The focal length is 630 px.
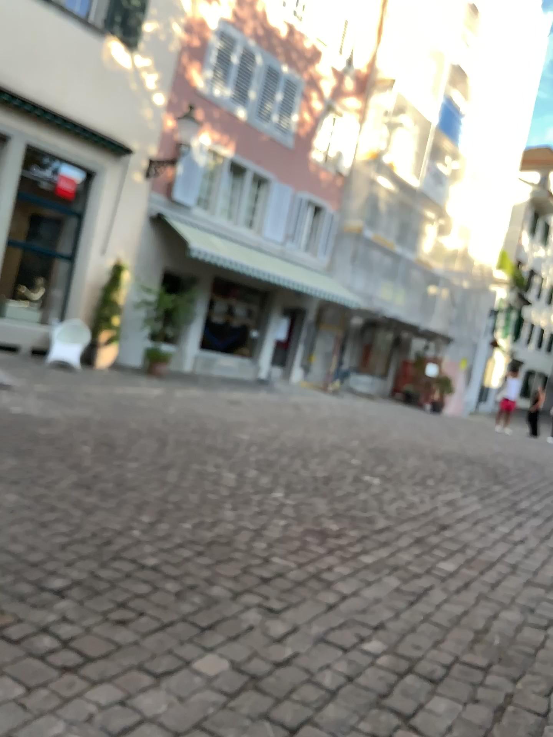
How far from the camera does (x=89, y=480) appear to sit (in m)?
4.52

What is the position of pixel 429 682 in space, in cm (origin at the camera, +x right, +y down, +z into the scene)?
(58, 122, 238)

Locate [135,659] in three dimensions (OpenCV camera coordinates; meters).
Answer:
(-0.50, 1.07, 2.24)

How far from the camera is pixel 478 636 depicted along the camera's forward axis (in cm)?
285

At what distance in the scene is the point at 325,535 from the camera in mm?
4066

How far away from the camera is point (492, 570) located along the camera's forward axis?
151 inches

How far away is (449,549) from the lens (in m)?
4.15

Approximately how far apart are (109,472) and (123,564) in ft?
6.13

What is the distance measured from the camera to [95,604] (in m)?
2.61

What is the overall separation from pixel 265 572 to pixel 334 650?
81 centimetres

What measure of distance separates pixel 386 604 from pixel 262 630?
30.0 inches

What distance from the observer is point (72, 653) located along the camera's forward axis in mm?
2223

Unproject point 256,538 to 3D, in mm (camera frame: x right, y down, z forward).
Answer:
(-117, 1085, 3816)

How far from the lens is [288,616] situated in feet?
9.07

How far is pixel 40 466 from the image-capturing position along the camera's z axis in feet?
15.5

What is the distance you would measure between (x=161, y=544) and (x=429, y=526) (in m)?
2.18
